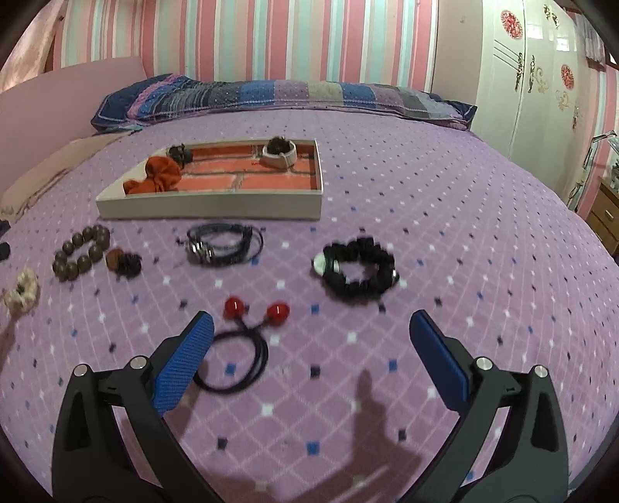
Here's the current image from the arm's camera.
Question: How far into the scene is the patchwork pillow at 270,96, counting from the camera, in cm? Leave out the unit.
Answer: 95.0

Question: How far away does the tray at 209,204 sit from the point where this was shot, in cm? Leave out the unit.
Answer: 25.5

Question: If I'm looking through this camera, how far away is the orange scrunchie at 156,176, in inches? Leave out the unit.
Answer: 11.0

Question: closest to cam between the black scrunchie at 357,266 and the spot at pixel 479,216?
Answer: black scrunchie at 357,266

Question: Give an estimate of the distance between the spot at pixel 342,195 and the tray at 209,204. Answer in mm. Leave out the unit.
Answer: 179

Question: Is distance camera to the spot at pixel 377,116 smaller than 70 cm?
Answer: Nope

